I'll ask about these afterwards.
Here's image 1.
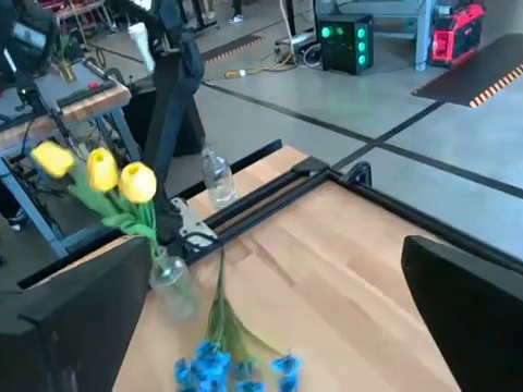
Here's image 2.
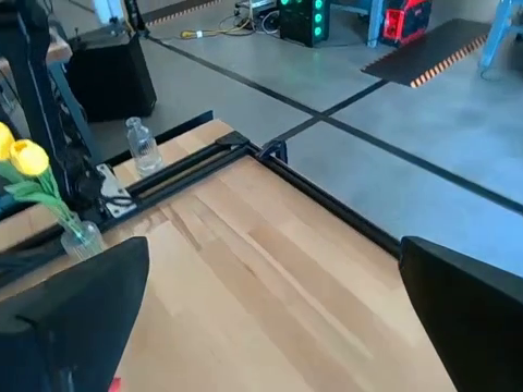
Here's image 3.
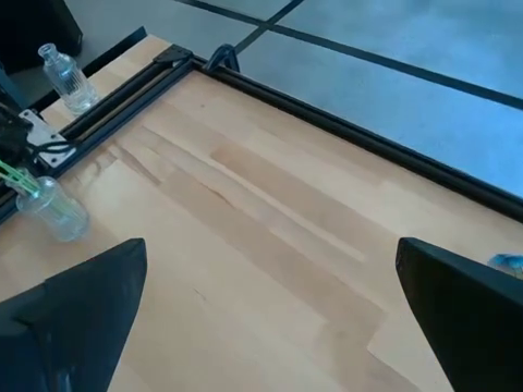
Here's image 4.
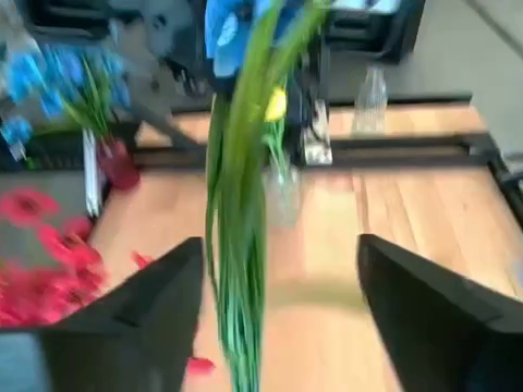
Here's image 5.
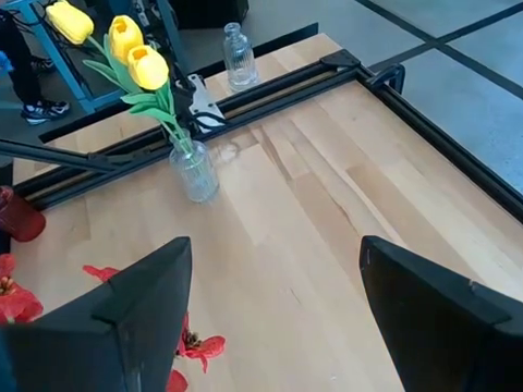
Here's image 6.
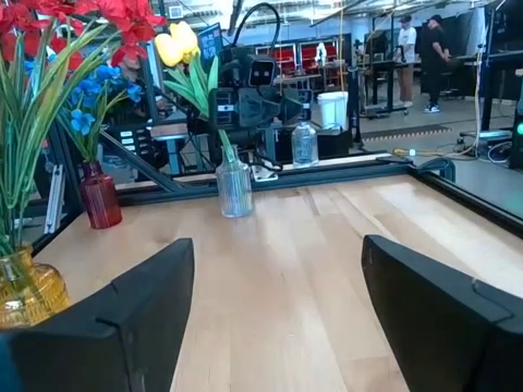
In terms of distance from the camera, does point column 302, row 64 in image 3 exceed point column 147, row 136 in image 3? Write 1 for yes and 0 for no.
1

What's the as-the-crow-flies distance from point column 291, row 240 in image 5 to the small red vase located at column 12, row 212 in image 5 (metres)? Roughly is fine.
Approx. 0.5 m

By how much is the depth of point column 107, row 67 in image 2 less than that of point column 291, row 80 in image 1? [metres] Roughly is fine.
1.2 m

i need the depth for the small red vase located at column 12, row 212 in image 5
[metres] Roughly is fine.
Approx. 0.6 m

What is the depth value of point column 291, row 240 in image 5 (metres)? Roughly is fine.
Approx. 0.5 m

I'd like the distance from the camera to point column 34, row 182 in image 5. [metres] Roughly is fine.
Approx. 0.7 m

